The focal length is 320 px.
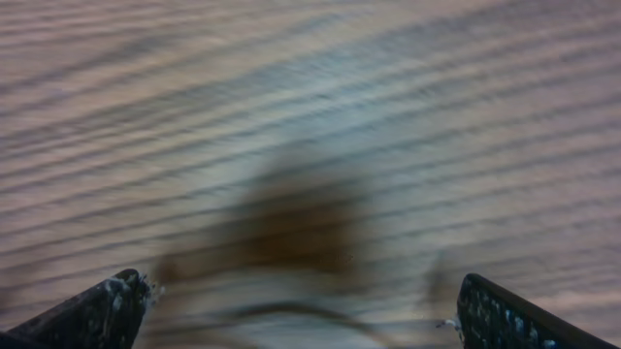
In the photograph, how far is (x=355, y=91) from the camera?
125 millimetres

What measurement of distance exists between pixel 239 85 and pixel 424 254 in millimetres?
98

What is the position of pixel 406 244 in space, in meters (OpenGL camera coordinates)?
(0.038, -0.028, -0.121)

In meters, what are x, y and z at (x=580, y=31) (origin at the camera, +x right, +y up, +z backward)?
(0.110, 0.057, -0.126)

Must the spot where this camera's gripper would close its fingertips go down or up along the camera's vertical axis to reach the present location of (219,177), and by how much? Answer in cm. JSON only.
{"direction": "up", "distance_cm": 3.3}

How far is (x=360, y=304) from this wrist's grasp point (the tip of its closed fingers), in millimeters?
35

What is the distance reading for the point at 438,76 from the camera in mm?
125

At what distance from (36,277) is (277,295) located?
94 millimetres

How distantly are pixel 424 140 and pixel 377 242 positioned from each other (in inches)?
1.74

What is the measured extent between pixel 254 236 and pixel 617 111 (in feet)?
0.495

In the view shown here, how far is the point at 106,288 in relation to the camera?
3.03 inches

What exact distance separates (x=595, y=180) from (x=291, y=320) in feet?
0.425

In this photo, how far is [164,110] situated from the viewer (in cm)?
12.5

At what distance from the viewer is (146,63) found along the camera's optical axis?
0.127m

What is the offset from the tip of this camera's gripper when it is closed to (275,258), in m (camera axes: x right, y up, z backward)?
(-0.012, 0.002, -0.026)

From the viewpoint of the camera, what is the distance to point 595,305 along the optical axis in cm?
11.8

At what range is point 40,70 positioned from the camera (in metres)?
0.127

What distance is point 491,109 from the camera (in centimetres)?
12.4

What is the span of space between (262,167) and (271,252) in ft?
0.109

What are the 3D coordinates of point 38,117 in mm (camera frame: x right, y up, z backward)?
(-109, 22, -126)

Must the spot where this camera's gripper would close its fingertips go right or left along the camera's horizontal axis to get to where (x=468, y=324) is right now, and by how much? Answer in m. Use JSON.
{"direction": "right", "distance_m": 0.047}

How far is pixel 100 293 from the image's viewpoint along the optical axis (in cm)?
7.4
